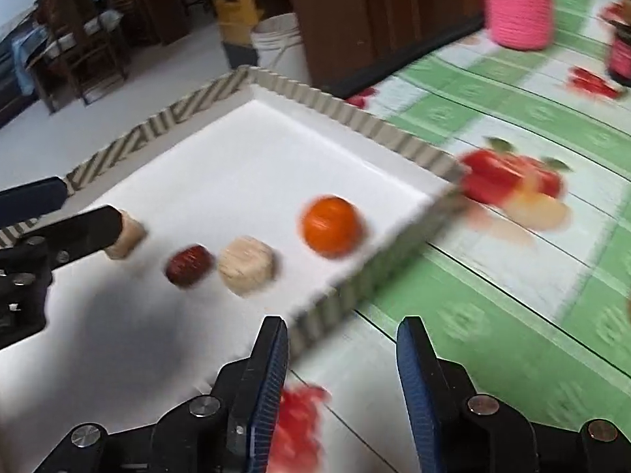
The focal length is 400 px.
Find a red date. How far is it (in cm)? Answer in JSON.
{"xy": [192, 263], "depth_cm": 22.0}
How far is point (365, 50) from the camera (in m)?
1.429
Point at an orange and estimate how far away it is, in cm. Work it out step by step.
Pixel: (330, 225)
Edge pixels: (308, 207), (355, 246)
Apparent span = sqrt((355 - 308)**2 + (246 - 207)**2) = 61 px
True span ~ 3.2 cm
Depth = focal length * true span / apparent span = 400 * 3.2 / 61 = 21.0 cm
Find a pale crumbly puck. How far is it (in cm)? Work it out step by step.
Pixel: (246, 260)
Edge pixels: (223, 279), (270, 248)
Apparent span = sqrt((270 - 223)**2 + (279 - 248)**2) = 56 px
True span ~ 3.1 cm
Depth = focal length * true span / apparent span = 400 * 3.1 / 56 = 22.1 cm
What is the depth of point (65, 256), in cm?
13.2
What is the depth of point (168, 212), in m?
0.269
